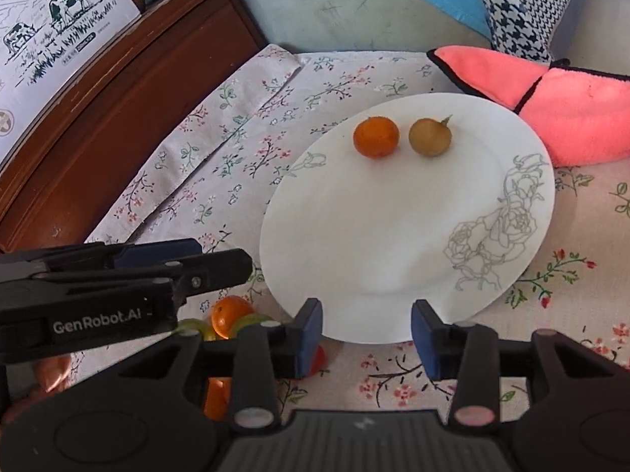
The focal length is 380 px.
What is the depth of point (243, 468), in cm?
4.4
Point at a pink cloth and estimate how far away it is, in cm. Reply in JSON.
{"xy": [588, 118], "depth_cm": 19.8}
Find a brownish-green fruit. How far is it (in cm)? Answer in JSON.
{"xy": [428, 136], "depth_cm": 25.4}
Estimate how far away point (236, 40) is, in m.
0.457
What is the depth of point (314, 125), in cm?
36.4
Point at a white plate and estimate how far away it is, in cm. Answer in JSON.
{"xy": [367, 236], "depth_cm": 24.5}
